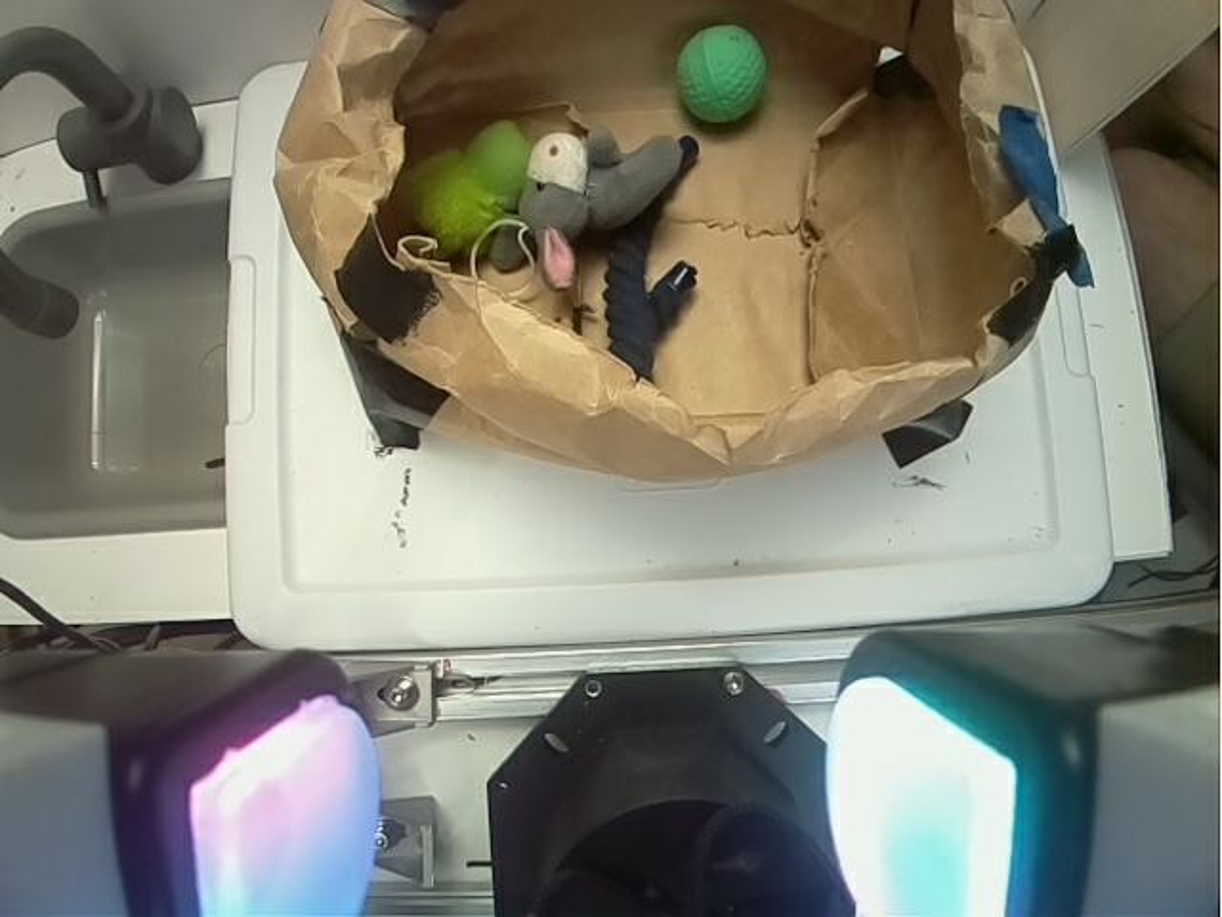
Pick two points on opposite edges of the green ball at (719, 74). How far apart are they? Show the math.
Actual size ≈ 3.8 cm
Edges: (678, 74), (764, 74)
Apparent size = 764 - 678 = 86 px
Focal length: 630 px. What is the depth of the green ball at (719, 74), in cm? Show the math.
Distance from the camera = focal length · actual size / apparent size = 630 · 3.8 / 86 = 27.8 cm
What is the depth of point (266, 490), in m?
0.295
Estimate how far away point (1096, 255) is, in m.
0.291
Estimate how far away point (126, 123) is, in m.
0.291
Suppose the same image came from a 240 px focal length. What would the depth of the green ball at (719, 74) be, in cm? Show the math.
Distance from the camera = focal length · actual size / apparent size = 240 · 3.8 / 86 = 10.6 cm
